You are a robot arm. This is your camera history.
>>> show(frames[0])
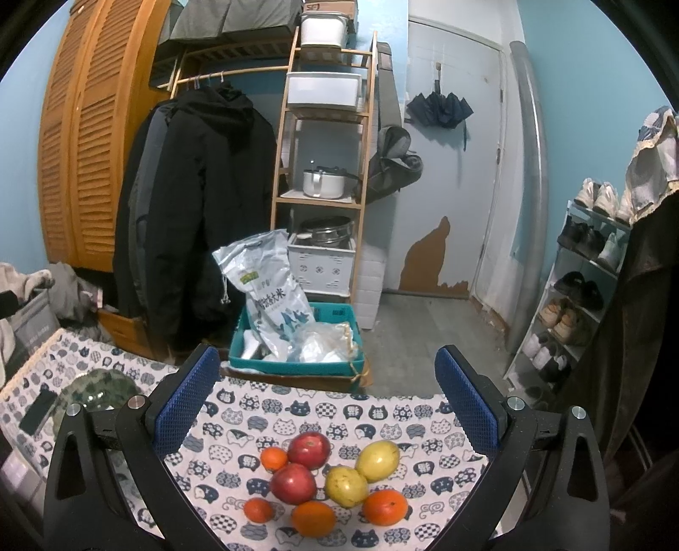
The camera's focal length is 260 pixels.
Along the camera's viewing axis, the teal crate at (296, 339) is 68.7 cm out.
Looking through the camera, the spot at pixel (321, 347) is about 67.5 cm away.
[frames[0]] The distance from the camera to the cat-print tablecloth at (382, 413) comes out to 46.4 cm.
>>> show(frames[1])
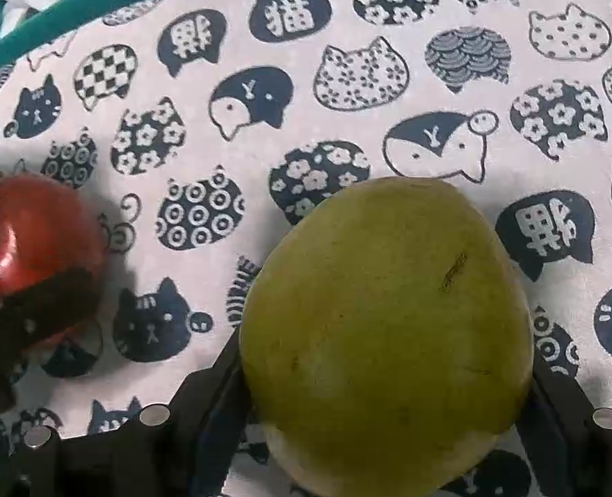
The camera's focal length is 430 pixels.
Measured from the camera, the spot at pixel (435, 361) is 7.1 cm away.
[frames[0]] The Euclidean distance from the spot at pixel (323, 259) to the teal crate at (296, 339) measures 28.4 cm.
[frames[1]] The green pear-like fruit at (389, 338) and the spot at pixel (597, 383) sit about 10.3 cm from each other.
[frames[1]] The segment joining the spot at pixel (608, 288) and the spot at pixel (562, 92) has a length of 8.6 cm.
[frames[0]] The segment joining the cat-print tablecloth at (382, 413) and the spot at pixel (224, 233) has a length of 60.3 cm.
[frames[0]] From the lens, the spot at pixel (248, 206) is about 78.6 cm away.
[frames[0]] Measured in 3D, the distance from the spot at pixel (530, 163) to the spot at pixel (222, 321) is 169.4 cm.
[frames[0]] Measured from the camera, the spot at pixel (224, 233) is 68.9 cm away.
